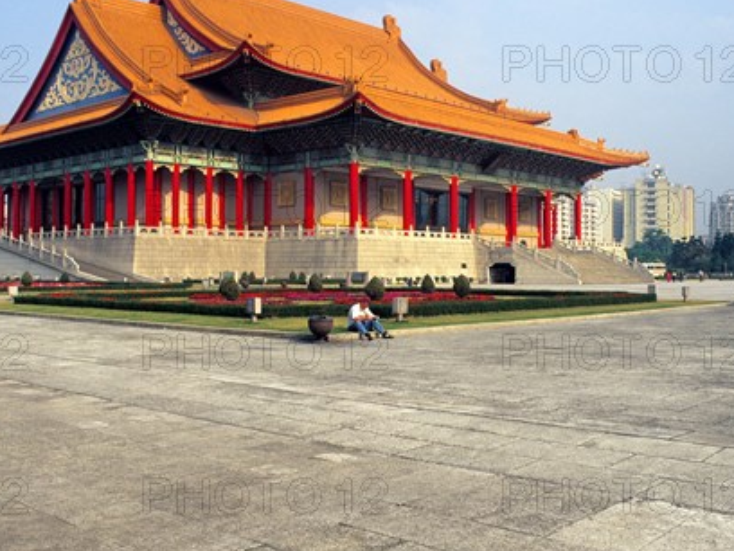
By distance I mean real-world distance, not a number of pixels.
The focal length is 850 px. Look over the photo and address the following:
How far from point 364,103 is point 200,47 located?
1483cm

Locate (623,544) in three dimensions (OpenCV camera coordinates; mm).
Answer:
(1590, 1671, 5444)

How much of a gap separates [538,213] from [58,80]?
33998mm

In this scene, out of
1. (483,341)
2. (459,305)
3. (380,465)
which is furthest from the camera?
(459,305)

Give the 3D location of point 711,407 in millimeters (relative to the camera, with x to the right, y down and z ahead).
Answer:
(3987, 1528, 10157)

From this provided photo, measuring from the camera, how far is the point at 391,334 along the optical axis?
1795 centimetres

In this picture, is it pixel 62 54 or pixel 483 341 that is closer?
pixel 483 341

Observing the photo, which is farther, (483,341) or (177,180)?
(177,180)

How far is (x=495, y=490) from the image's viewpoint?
661 cm

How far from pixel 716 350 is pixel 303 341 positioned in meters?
7.78

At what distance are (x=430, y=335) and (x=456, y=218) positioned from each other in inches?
1310

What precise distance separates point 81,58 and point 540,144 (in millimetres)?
28695

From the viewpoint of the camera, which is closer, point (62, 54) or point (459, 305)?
point (459, 305)

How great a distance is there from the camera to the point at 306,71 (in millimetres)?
47766

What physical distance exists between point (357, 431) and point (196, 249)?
3585cm

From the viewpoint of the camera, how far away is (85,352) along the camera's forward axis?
50.4ft

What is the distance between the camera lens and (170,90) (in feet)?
142

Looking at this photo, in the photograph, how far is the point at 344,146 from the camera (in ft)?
147

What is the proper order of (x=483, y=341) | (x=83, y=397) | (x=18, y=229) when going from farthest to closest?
(x=18, y=229)
(x=483, y=341)
(x=83, y=397)

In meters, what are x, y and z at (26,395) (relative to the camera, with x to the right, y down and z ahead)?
(-4.38, 1.54, 10.75)

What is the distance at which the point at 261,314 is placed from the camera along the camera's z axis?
67.4 ft

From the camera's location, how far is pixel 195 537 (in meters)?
5.43

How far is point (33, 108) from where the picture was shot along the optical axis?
5418 cm
